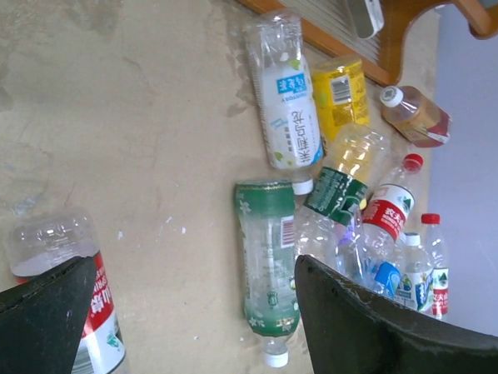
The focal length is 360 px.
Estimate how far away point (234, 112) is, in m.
0.42
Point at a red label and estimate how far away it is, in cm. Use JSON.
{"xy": [384, 216], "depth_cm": 54.9}
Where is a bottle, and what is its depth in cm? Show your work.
Location: (273, 31)
Endpoints: (259, 108), (312, 98)
Apparent size = √((312 - 259)² + (108 - 98)²) = 54 px
True size ≈ 6.0 cm
Distance from the camera = focal length · true size / apparent size = 360 · 6.0 / 54 = 40.0 cm
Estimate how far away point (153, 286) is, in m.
0.36
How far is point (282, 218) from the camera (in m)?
0.38
